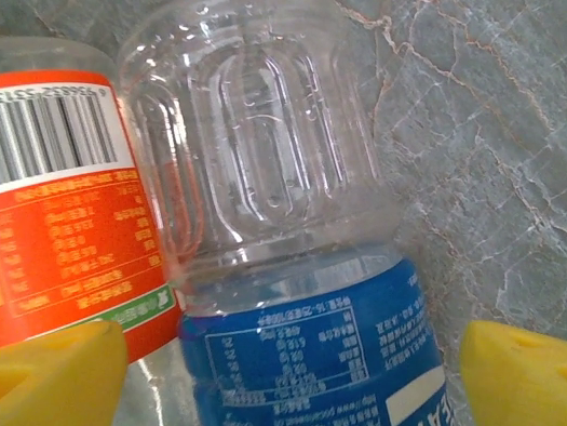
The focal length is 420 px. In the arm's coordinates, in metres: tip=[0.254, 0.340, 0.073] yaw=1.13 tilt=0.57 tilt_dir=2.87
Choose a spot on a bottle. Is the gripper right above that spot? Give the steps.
Bottle: at (309, 342)
Going straight down, the gripper lands at: (292, 341)
Offset right in the image ~ 0.005 m
Offset up in the image ~ 0.002 m
Image right, in the arm's axes = (cos(yaw), sin(yaw)) = (cos(1.13), sin(1.13)) = (0.427, 0.904)
Image up, in the arm's axes = (-sin(yaw), cos(yaw)) = (-0.904, 0.427)
Move = offset right * image right + offset up * image up = 0.005 * (0.427, 0.904) + 0.002 * (-0.904, 0.427) = (0.000, 0.005) m
New position = tip + move = (0.254, 0.340) + (0.000, 0.005) = (0.254, 0.345) m
Length of the move = sqrt(0.000**2 + 0.005**2) = 0.005 m
Lined up (within 0.02 m)? 0.005 < 0.02, so yes
